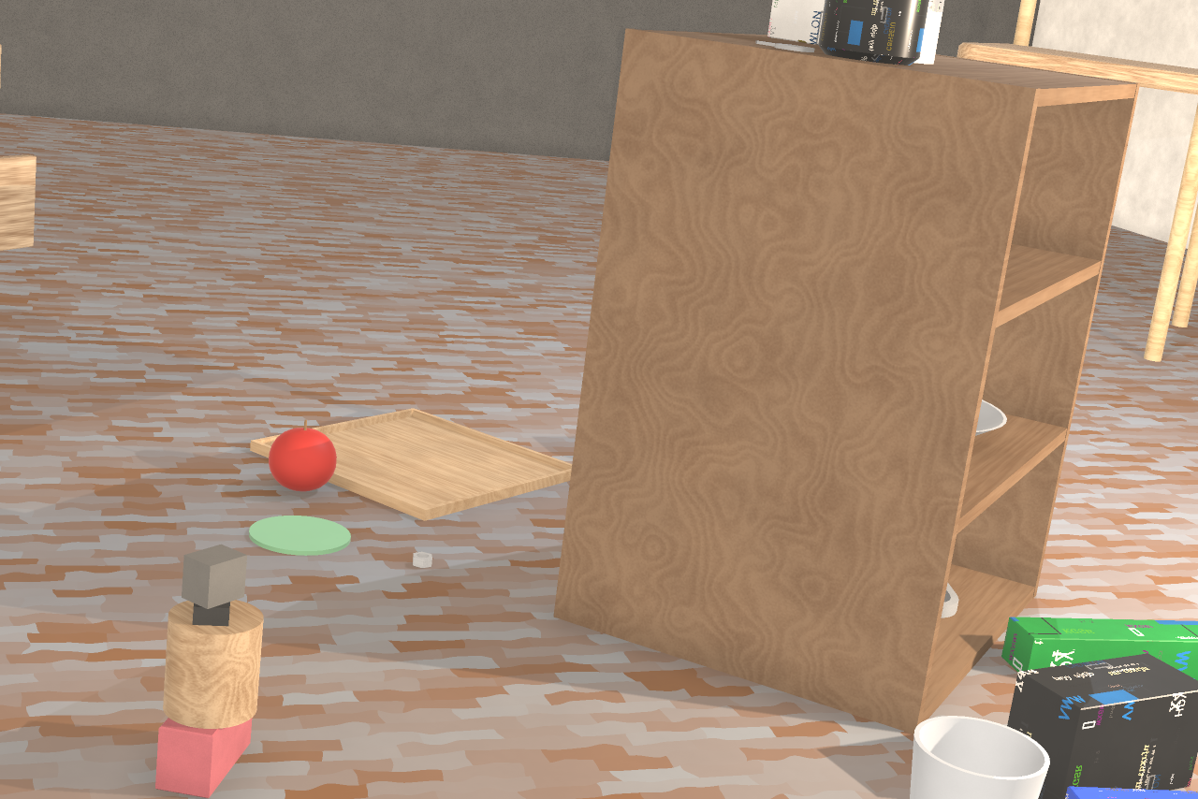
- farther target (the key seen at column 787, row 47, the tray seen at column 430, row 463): tray
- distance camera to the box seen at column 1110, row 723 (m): 1.1
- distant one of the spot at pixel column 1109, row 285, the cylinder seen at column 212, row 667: spot at pixel column 1109, row 285
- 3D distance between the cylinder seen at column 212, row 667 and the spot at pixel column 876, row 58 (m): 0.6
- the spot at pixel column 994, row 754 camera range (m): 1.0
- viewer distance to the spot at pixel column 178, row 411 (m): 1.8
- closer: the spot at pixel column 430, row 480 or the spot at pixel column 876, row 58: spot at pixel column 876, row 58
